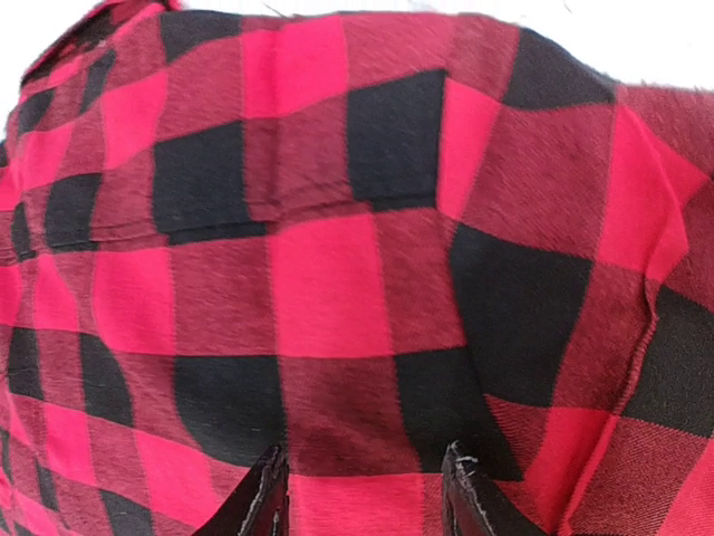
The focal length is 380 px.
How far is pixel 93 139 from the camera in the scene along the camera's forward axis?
146 millimetres

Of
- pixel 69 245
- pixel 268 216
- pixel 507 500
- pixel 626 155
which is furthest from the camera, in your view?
pixel 69 245

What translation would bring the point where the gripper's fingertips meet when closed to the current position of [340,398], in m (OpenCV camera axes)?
(-0.007, -0.013, 0.015)

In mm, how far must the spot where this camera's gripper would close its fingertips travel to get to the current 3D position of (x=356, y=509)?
25

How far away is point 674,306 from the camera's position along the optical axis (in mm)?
82

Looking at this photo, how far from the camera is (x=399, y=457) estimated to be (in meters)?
0.103

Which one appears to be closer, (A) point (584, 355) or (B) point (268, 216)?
(A) point (584, 355)

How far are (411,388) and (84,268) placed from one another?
14.6 cm

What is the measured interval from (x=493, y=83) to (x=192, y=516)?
19.2cm

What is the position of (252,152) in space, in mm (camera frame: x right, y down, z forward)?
(-36, -39, 123)

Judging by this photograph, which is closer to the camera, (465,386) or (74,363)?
(465,386)

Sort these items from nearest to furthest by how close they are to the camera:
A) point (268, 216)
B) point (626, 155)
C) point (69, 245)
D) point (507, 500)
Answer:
point (507, 500) < point (626, 155) < point (268, 216) < point (69, 245)

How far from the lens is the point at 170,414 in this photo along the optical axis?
0.405ft

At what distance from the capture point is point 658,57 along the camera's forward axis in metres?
0.093

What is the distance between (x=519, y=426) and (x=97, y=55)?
0.850 feet

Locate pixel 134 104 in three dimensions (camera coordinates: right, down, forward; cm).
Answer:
(-10.0, -7.2, 13.9)

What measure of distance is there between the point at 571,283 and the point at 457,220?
3.7 centimetres

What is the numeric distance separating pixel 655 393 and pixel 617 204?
55mm

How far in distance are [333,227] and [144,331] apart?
0.083 m

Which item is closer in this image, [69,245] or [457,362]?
[457,362]

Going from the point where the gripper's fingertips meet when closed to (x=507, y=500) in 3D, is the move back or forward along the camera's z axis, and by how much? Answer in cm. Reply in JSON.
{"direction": "back", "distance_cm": 3.1}

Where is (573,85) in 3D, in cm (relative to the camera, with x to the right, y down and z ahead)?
(6.5, -5.5, 9.4)

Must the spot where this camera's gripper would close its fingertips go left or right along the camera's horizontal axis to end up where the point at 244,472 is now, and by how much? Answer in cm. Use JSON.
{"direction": "left", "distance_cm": 4.1}

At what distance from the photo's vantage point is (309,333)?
11.2cm

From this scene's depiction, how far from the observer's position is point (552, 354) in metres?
0.093

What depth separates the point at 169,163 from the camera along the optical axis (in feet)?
0.427

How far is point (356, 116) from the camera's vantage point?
4.47 inches
